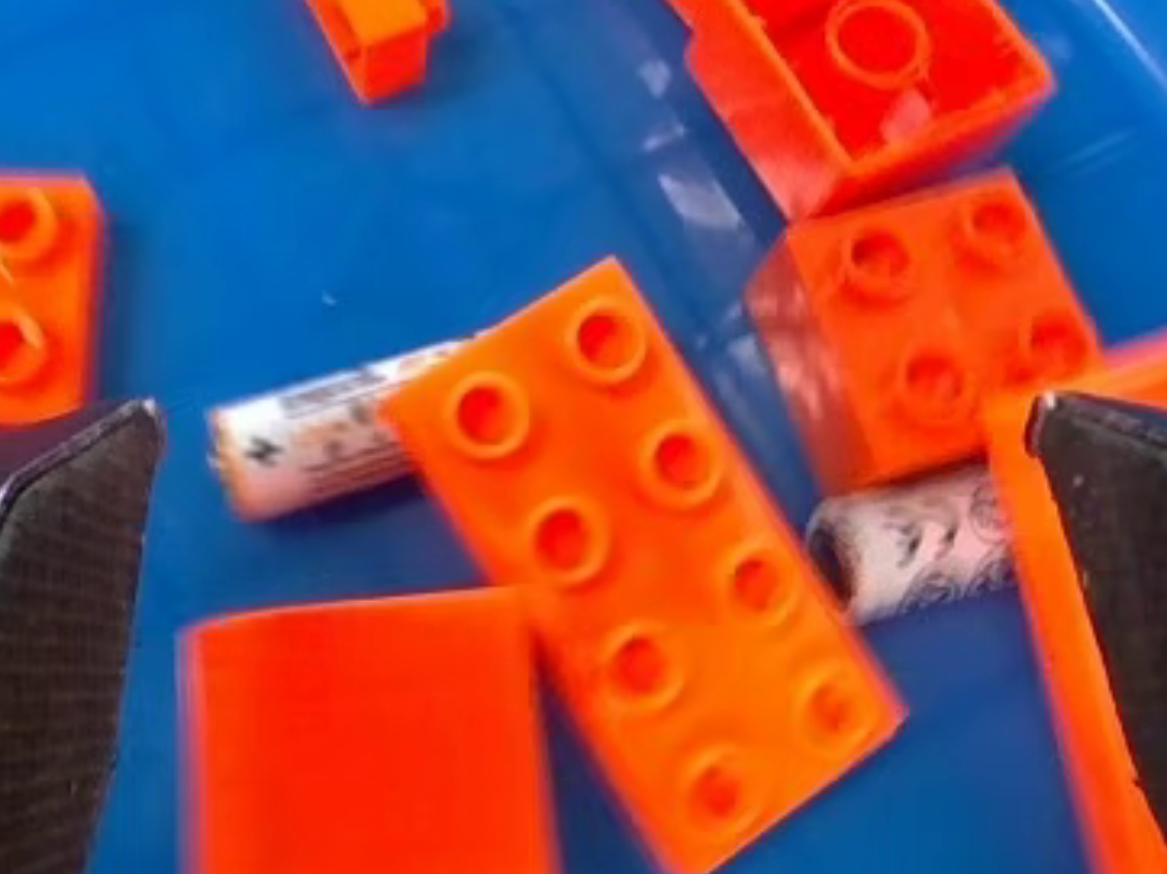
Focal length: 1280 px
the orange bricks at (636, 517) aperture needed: 2.9 cm.
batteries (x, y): (330, 430)
